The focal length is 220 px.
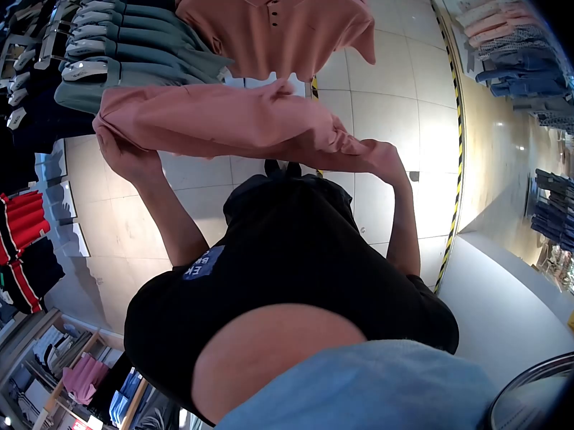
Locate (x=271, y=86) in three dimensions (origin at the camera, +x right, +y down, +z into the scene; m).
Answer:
(-0.022, -0.219, 0.331)

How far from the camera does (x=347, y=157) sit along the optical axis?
500 mm

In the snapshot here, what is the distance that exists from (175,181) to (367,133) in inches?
54.50

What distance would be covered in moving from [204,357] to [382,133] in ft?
5.33

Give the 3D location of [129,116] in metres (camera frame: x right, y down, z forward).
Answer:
(-0.211, -0.137, 0.223)

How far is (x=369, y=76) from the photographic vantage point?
4.007 feet

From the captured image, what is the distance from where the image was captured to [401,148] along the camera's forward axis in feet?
4.57

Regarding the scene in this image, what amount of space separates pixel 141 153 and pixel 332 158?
414mm

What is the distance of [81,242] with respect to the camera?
4.395 ft

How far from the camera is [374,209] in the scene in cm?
153.5

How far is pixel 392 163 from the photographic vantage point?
45.6 centimetres

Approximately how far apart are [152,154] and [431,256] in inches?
105.41

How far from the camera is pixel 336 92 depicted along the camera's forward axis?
1.33 meters

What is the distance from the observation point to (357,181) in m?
1.44

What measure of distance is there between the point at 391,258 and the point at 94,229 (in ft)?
6.89

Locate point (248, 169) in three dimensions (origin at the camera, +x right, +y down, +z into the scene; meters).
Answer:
(-0.243, -0.297, 1.388)

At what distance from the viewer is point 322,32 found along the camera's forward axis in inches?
16.76
